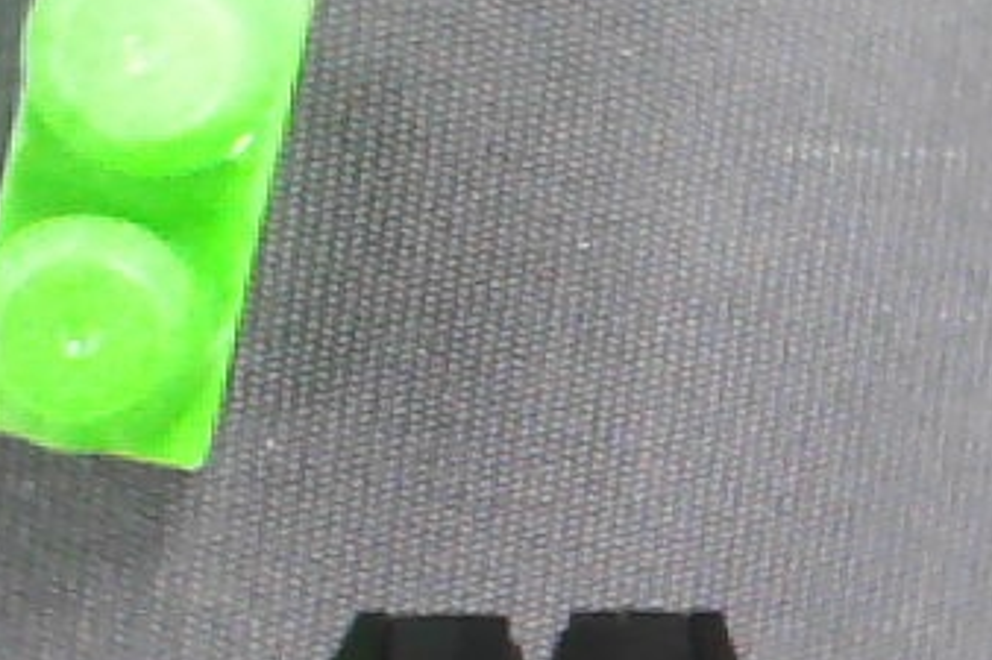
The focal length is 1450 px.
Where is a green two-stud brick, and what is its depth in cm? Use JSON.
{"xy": [136, 233], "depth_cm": 17.3}
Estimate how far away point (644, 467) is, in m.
0.23
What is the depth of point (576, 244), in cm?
22.9
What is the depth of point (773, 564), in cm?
23.6
